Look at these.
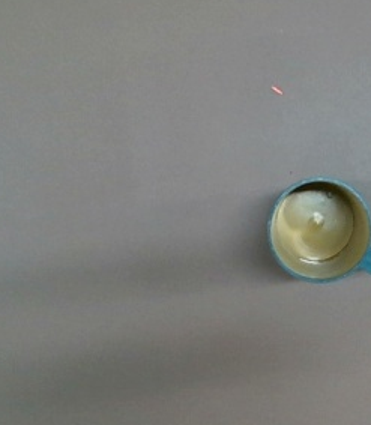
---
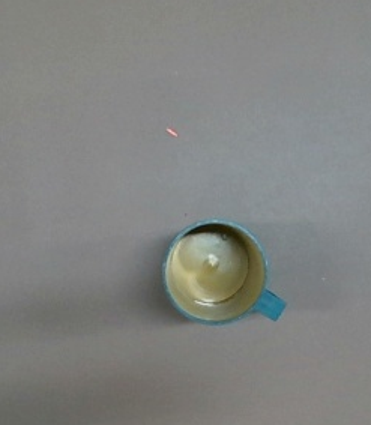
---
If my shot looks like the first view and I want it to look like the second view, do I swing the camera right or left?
right
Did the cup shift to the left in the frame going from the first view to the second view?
yes
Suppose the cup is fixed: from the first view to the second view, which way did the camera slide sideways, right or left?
right
